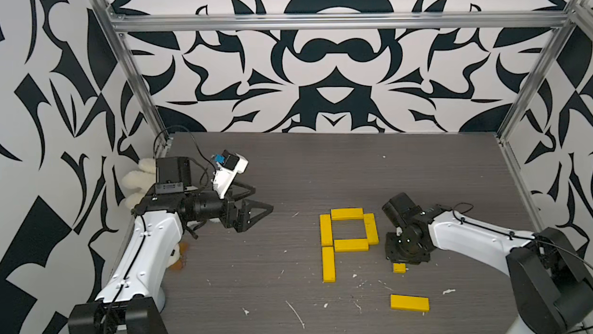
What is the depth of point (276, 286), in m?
0.906
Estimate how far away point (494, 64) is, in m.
1.077
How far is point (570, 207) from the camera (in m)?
0.964
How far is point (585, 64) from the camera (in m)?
0.895
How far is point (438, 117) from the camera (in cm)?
122.3
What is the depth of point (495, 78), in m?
1.113
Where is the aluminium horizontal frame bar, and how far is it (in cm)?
(192, 21), 94.4 cm
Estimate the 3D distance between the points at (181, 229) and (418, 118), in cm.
89.0
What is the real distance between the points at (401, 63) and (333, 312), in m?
0.725
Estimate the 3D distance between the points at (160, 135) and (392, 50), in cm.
82.1
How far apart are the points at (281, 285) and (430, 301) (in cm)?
36.7
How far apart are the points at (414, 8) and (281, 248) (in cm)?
72.3
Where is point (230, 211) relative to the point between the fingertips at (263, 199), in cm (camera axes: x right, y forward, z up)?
-5.1, -8.6, -1.8
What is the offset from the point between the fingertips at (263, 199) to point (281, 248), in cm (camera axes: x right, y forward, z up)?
2.3, 16.5, -14.5
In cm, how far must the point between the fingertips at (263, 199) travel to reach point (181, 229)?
22.4
